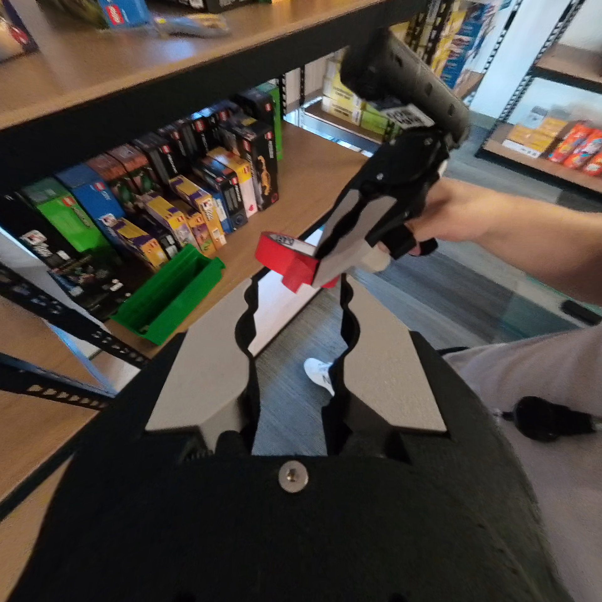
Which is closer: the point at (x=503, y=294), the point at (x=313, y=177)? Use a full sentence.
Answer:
Comparing the point at (x=503, y=294) with the point at (x=313, y=177), the nearer to the camera is the point at (x=313, y=177).
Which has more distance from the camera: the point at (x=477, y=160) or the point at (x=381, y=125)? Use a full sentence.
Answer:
From the camera's viewpoint, the farther of the point at (x=381, y=125) and the point at (x=477, y=160) is the point at (x=477, y=160).
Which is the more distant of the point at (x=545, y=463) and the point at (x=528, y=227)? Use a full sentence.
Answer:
Of the point at (x=545, y=463) and the point at (x=528, y=227), the more distant from the viewpoint is the point at (x=528, y=227).
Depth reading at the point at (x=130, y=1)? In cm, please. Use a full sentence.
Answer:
The distance between the camera and the point at (x=130, y=1) comes out to 40cm.
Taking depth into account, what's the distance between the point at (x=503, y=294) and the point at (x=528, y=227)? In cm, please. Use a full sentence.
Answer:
Taking depth into account, the point at (x=503, y=294) and the point at (x=528, y=227) are 169cm apart.
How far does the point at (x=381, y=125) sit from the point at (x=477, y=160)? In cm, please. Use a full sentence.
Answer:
Measured in 3D, the distance from the point at (x=477, y=160) to the point at (x=381, y=125) is 174cm.
